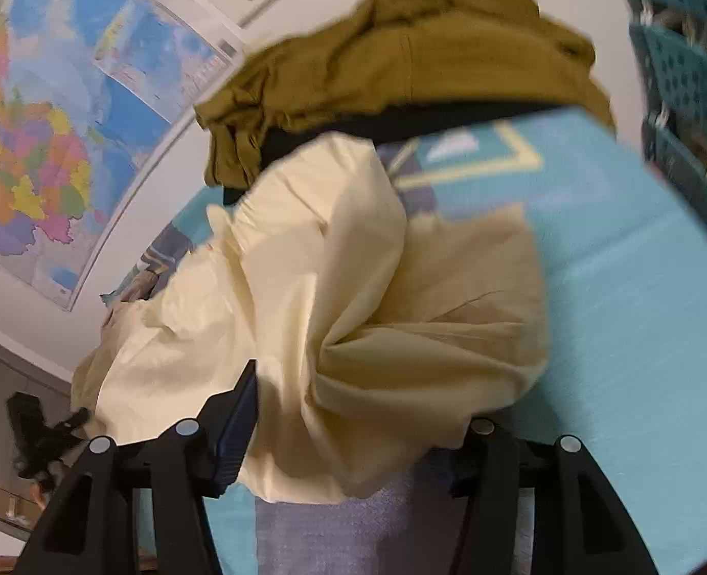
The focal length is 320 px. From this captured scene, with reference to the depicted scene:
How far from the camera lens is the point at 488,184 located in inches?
7.58

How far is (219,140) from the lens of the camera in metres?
0.309

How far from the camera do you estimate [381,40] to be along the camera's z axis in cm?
23.0

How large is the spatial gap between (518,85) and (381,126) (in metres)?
0.126

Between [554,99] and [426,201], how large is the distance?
0.144 metres

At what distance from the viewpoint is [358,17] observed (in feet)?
0.764

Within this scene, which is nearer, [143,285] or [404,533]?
[404,533]

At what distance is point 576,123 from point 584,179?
0.060 m

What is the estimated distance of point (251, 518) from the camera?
0.176m

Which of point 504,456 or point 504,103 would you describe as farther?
point 504,103

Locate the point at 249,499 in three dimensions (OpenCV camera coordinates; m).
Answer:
(-0.075, 0.157, 0.186)

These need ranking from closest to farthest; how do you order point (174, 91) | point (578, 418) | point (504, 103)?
point (578, 418)
point (504, 103)
point (174, 91)

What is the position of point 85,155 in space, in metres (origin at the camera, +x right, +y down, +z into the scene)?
(-0.455, -0.229, 0.356)

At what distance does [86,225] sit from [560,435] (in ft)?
2.515

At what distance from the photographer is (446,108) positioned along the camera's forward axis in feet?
0.703

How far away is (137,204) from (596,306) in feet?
2.087

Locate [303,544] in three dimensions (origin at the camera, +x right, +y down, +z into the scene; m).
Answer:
(-0.028, 0.161, 0.146)

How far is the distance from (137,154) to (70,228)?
11.47 inches

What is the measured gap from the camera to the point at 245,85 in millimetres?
292

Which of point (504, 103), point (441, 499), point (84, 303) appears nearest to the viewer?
point (441, 499)

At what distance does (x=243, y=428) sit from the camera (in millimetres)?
82

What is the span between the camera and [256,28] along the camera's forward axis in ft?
0.896

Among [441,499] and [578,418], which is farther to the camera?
[441,499]
